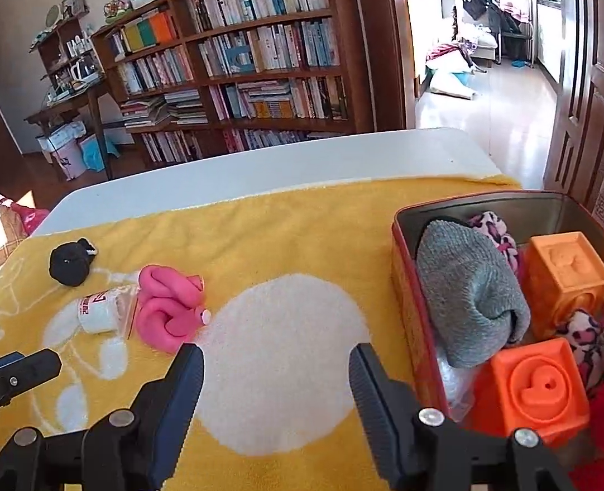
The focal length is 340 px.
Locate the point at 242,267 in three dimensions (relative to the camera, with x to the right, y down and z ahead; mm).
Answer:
(-56, 21, 322)

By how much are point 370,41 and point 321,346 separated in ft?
4.691

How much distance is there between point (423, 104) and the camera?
8.026ft

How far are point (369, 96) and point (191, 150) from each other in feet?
3.780

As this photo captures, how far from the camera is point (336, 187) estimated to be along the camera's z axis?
39.9 cm

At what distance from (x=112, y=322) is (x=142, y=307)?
33 millimetres

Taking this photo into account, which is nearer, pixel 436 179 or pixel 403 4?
pixel 436 179

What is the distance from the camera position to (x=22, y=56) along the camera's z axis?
232.4cm

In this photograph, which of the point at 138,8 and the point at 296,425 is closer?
the point at 296,425

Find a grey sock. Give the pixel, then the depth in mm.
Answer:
[472, 295], 139 mm

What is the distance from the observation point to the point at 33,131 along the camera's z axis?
315.8cm

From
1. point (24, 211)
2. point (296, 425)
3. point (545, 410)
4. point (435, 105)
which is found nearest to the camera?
point (545, 410)

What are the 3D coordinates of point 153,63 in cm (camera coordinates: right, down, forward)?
(-84.2, -108.5, 167.2)

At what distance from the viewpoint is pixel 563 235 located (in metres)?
0.201

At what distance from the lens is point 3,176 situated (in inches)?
124.81

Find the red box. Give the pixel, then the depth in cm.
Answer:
[411,295], 20.6 cm

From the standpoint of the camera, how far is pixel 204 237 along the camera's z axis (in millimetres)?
372

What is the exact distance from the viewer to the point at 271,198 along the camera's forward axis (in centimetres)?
40.8

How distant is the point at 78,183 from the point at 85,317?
9.365 ft
